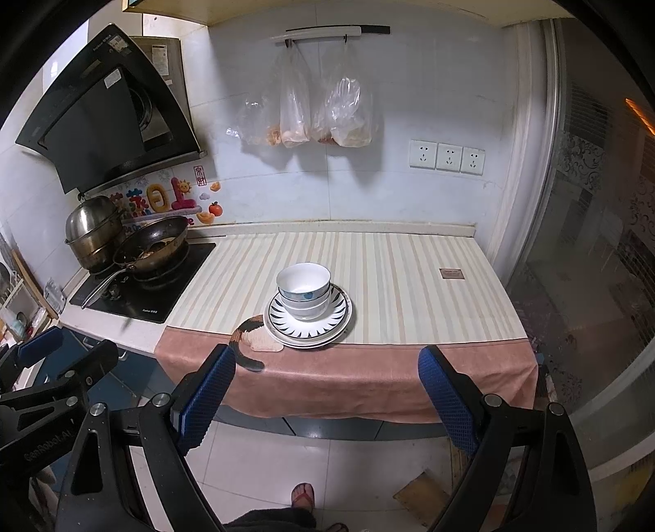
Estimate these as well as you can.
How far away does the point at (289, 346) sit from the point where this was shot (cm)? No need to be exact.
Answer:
About 57 cm.
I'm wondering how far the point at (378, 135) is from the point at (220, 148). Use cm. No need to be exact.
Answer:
Close to 54 cm.
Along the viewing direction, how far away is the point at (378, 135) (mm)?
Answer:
Its depth is about 697 mm.
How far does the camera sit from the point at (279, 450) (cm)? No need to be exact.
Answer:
101 cm.
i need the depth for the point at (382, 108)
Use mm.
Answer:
I'd say 635 mm.
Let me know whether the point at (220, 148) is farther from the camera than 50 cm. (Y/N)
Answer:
Y
